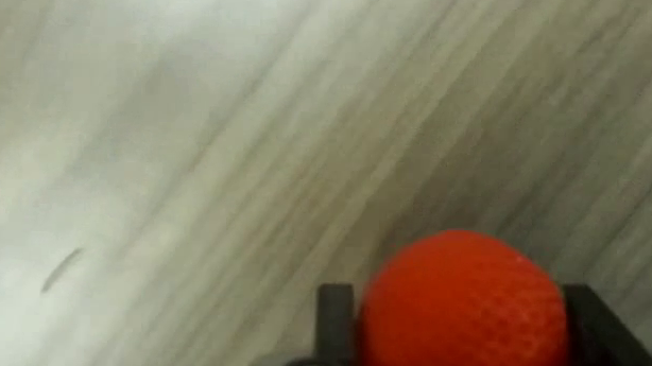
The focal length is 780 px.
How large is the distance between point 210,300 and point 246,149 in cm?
3.9

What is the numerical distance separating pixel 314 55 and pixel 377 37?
15 mm

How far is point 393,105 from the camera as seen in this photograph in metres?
0.180

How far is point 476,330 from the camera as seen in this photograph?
0.466 feet

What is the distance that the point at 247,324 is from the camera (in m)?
0.189

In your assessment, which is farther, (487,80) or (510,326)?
(487,80)

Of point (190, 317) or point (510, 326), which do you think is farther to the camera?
point (190, 317)

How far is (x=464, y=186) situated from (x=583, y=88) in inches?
1.34

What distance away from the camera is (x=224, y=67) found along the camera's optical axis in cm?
18.1

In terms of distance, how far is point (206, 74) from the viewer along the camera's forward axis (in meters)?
0.181

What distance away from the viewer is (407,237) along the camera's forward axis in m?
0.184

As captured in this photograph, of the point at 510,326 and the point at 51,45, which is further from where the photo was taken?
the point at 51,45

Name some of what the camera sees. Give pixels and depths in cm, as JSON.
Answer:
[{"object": "red-orange ball", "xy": [465, 338], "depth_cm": 14.1}]

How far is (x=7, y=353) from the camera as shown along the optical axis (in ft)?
0.638

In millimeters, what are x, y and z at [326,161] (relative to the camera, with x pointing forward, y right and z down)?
(182, 0, -5)

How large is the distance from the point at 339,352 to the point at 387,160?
2.35 inches

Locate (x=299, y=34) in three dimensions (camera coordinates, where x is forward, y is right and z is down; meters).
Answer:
(0.179, -0.006, -0.034)

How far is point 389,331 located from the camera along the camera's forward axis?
0.482ft
